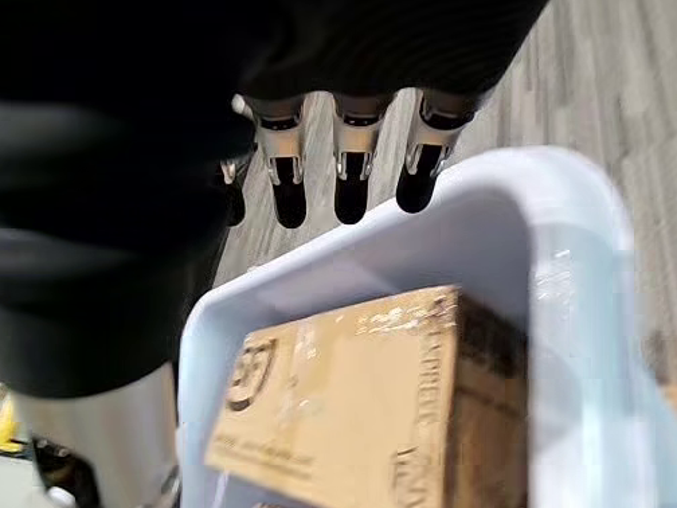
Can you see whether the point at (555,495) or the point at (446,69) is farther from the camera?
1. the point at (555,495)
2. the point at (446,69)
=> 1
Who's closer to the camera, the point at (574,98) or the point at (450,97)?
1. the point at (574,98)
2. the point at (450,97)
=> 2
Which is further off, the point at (261,77) or the point at (542,230)?
1. the point at (261,77)
2. the point at (542,230)
=> 2
